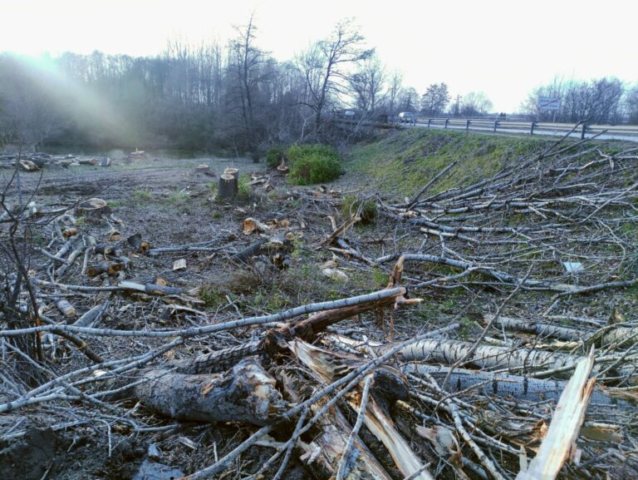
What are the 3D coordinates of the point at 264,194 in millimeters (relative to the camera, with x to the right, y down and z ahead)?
(-1947, -1635, 14398)

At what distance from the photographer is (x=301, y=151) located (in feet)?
69.6

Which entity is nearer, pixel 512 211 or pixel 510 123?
pixel 512 211

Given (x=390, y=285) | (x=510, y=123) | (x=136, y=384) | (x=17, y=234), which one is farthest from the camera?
(x=510, y=123)

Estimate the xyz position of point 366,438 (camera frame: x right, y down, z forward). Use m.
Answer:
(0.25, 1.05, 2.12)

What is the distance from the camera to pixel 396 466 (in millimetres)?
1977

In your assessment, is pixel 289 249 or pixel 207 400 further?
pixel 289 249

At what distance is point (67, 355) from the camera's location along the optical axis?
3842mm

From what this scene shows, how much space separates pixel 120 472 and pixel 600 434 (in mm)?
2525

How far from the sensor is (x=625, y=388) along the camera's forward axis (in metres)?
2.59

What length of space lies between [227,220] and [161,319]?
6.24m

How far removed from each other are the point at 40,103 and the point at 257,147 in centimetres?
1633

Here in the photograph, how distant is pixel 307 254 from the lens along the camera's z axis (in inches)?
325

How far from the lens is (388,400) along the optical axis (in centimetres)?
240

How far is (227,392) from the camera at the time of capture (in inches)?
90.6

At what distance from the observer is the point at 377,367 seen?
245 centimetres

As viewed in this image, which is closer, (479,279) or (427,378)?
(427,378)

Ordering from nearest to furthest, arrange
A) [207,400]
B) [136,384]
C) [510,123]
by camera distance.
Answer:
[207,400], [136,384], [510,123]

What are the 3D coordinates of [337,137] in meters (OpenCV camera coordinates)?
(1.27, -6.92, 27.25)

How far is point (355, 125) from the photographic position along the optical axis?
2864cm

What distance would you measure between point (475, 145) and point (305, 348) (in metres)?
14.7

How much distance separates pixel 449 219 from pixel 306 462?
7.37m

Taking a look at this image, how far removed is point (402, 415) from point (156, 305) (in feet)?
13.3
